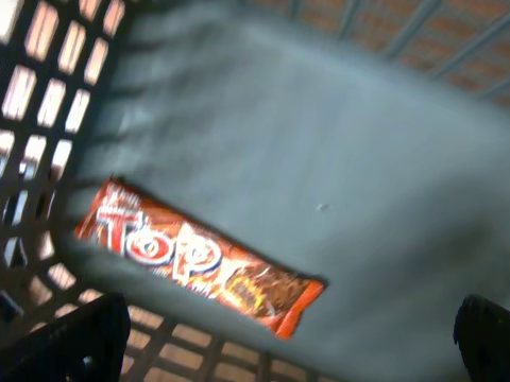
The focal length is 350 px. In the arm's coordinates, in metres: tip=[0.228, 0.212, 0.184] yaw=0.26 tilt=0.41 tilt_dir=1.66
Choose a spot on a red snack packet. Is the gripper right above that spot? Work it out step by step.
Red snack packet: pixel (137, 227)
Where the gripper would land: (273, 225)
Offset right in the image ≈ -0.096 m
Offset up in the image ≈ 0.000 m
Image right, in the arm's axes = (cos(yaw), sin(yaw)) = (cos(0.26), sin(0.26)) = (0.966, 0.257)
Image up, in the arm's axes = (-sin(yaw), cos(yaw)) = (-0.257, 0.966)
Move = offset right × image right + offset up × image up = -0.096 × (0.966, 0.257) + 0.000 × (-0.257, 0.966) = (-0.093, -0.025) m
Goal = tip + move = (0.228, 0.212) + (-0.093, -0.025) = (0.135, 0.187) m
Length of the move = √((-0.093)² + (-0.025)²) = 0.096 m
Lined up (within 0.02 m)? 0.096 ≥ 0.02, so no
